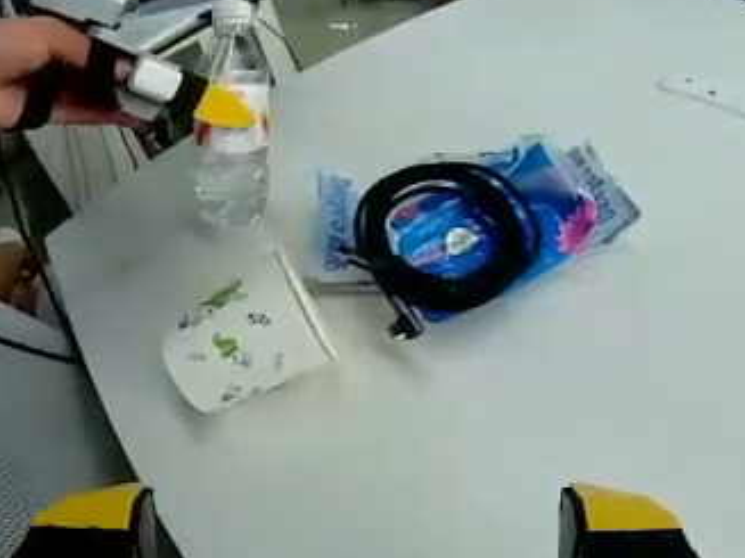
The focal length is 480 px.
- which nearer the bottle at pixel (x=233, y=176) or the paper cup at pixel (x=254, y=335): paper cup
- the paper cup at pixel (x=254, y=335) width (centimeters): 5.8
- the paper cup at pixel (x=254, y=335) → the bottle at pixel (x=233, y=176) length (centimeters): 14.7
